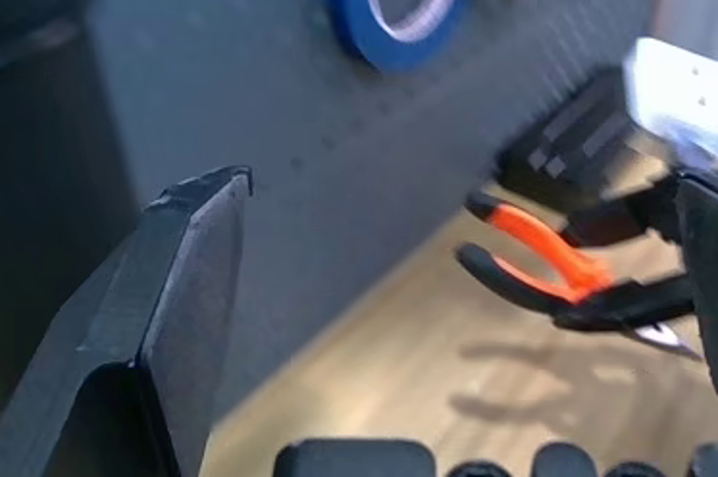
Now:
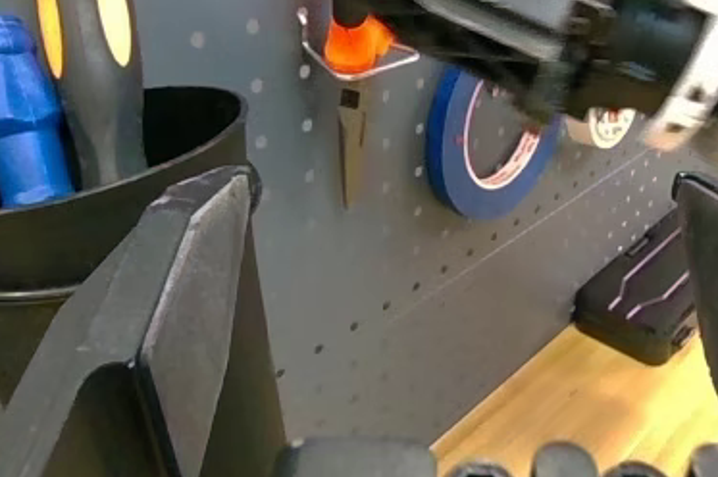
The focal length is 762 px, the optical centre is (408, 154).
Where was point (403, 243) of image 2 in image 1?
[308, 97]
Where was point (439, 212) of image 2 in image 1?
[347, 64]
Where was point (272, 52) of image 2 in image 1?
out of view
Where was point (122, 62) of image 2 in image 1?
out of view
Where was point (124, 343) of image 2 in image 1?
on the gripper
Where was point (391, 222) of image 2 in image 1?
[294, 74]
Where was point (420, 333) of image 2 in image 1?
[334, 192]
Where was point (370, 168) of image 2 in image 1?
[265, 13]
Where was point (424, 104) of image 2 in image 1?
out of view
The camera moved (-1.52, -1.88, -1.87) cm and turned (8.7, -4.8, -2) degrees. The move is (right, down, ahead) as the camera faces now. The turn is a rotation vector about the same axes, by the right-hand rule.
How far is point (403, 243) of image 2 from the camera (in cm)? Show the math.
Same point in image 1: (308, 97)
Lens distortion: small
Without the rotation = (308, 97) rotated by (-8.7, 4.8, 2) degrees = (373, 211)
Shift in y = 211 - 243 = -32 px
Pixels from centre = 211 - 154 = 57 px
Depth = (focal length × move down - pixels from centre × move ahead) / shift = (762 × (-1.88) - 57 × (-1.87)) / (-32) = (-1432.56 - (-106.59)) / (-32) = -1325.97 / (-32) = 41.4 cm
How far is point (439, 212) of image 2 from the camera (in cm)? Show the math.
Same point in image 1: (347, 64)
Lens distortion: small
Without the rotation = (347, 64) rotated by (-8.7, 4.8, 2) degrees = (412, 179)
Shift in y = 179 - 212 = -33 px
Pixels from centre = 179 - 154 = 25 px
Depth = (focal length × move down - pixels from centre × move ahead) / shift = (762 × (-1.88) - 25 × (-1.87)) / (-33) = (-1432.56 - (-46.75)) / (-33) = -1385.81 / (-33) = 42.0 cm
